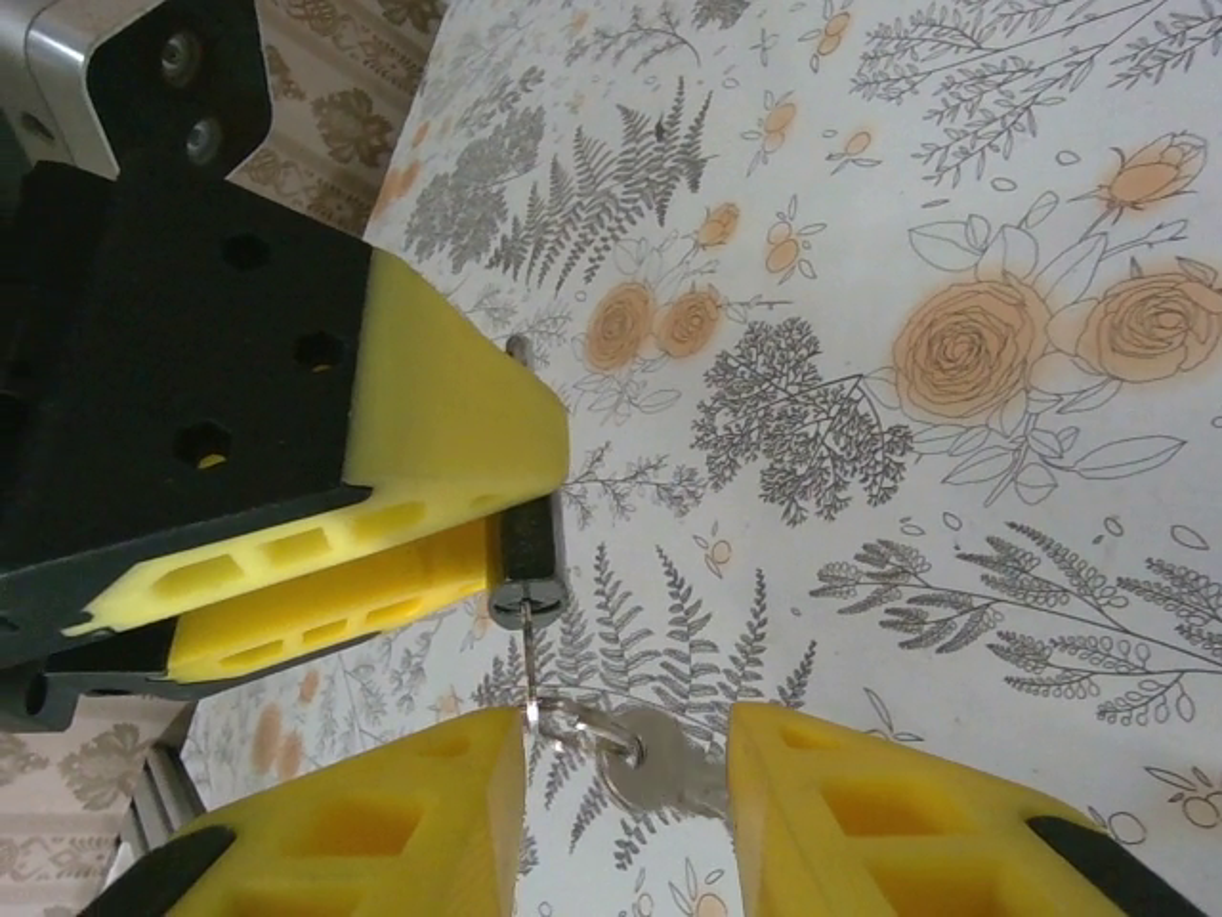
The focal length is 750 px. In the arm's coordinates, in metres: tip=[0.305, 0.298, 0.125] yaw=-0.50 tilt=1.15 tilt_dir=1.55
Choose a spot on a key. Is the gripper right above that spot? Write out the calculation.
Key: at (652, 765)
Spot straight below the gripper: (990, 788)
Error right in the image ≈ -0.095 m
Error up in the image ≈ 0.013 m
Image right, in the arm's axes = (cos(yaw), sin(yaw)) = (cos(-0.50), sin(-0.50)) = (0.878, -0.479)
Image up, in the arm's axes = (-sin(yaw), cos(yaw)) = (0.479, 0.878)
Move = error right · image right + error up · image up = -0.095 · (0.878, -0.479) + 0.013 · (0.479, 0.878) = (-0.077, 0.057) m
Target = tip + move = (0.305, 0.298) + (-0.077, 0.057) = (0.228, 0.355) m
Distance to move = √((-0.077)² + 0.057²) = 0.096 m
Lined up (within 0.02 m)? 0.096 ≥ 0.02, so no
